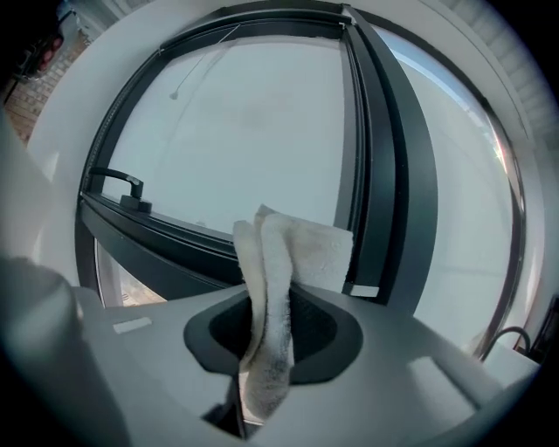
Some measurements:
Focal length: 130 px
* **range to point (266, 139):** 20.8 cm.
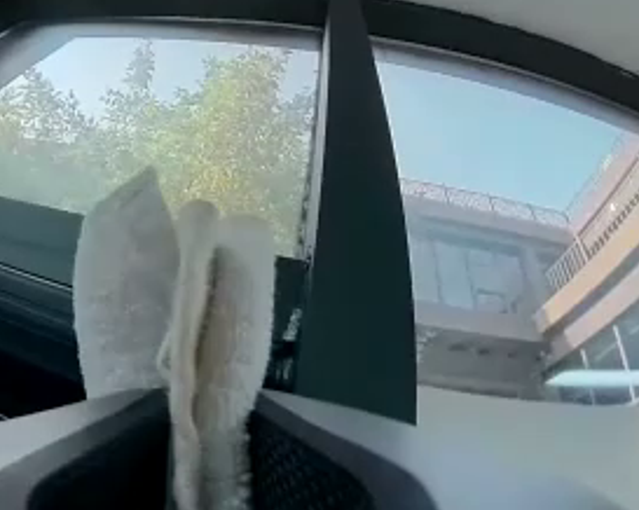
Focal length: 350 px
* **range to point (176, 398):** 8.8 cm.
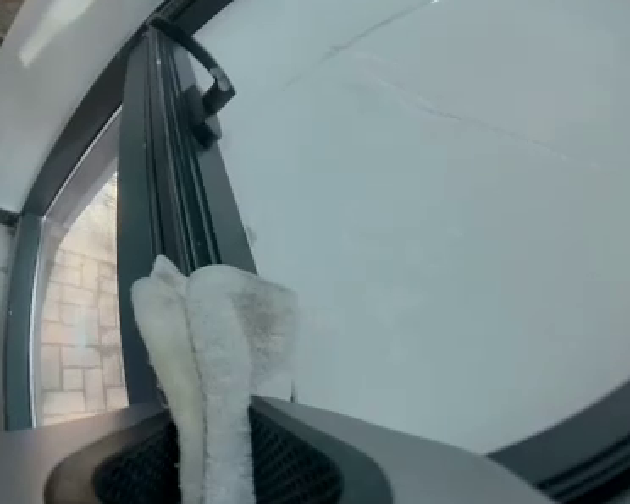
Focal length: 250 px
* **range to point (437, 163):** 18.9 cm.
